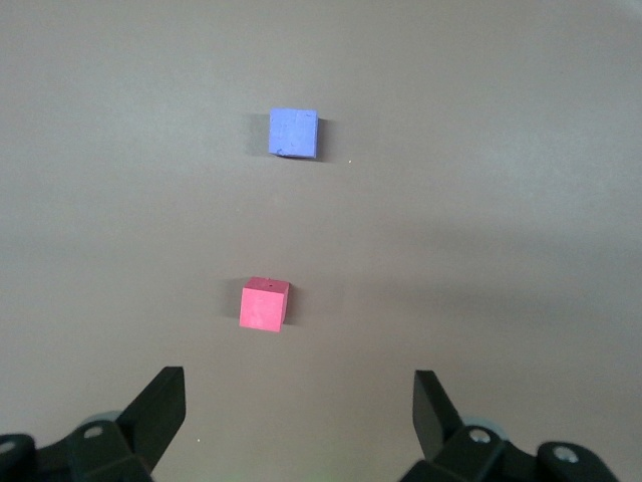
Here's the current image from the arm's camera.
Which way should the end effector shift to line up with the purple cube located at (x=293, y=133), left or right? Looks like left.
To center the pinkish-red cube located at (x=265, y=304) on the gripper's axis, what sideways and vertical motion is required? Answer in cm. It's 7.4 centimeters left and 5.6 centimeters down.
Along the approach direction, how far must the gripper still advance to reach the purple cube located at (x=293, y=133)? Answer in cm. Around 36.4 centimeters to go.
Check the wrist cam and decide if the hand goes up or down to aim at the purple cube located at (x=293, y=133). In the picture, up.
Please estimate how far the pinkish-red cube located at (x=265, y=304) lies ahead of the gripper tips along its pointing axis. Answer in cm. It's 38.6 centimeters.
